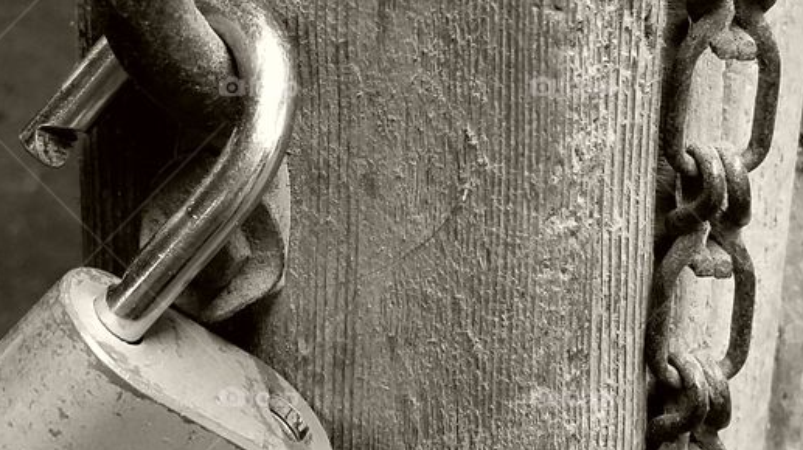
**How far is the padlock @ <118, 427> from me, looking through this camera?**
It's about 0.293 metres away.

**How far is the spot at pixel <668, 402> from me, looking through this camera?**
It's about 0.301 metres away.

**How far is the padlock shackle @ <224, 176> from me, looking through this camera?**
It's about 0.292 metres away.

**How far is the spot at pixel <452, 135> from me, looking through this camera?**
It's about 0.289 metres away.

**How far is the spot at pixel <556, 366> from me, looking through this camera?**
It's about 0.292 metres away.

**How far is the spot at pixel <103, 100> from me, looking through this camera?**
It's about 0.306 metres away.

